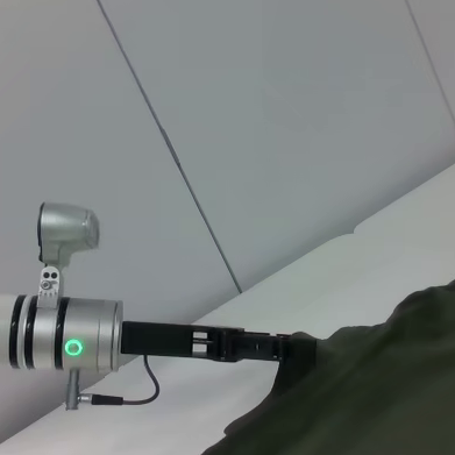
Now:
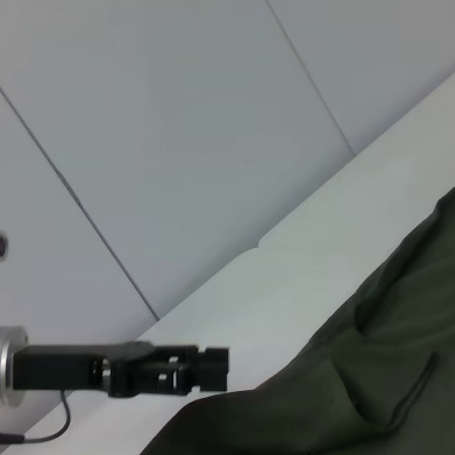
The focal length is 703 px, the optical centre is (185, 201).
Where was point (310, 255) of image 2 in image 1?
[412, 248]
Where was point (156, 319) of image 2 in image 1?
[239, 291]
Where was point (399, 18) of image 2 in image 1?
out of view
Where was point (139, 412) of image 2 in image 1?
[217, 379]
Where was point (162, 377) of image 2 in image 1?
[258, 347]
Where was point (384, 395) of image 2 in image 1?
out of view
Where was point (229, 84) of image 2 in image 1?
[346, 62]
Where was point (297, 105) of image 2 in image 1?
[414, 92]
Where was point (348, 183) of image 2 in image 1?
out of view
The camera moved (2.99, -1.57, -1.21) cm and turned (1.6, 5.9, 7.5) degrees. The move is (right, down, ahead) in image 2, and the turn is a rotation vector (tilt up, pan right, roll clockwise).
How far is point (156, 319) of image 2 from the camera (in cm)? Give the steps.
Same point in image 1: (239, 291)
Lens distortion: small
Corrected for the turn = (239, 291) rotated by (-1.6, -5.9, -7.5) degrees = (179, 308)
Parallax in x = 179 - 156 = 23 px
Pixels from centre = 179 - 185 = -6 px
Depth = (focal length × move right - pixels from centre × move ahead) / parallax = (703 × 2.99 - (-6) × (-1.21)) / 23 = (2101.97 - 7.26) / 23 = 2094.71 / 23 = 91.1 cm
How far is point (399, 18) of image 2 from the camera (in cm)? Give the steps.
Same point in image 1: out of view, so can't triangulate
Depth ≈ 107.7 cm
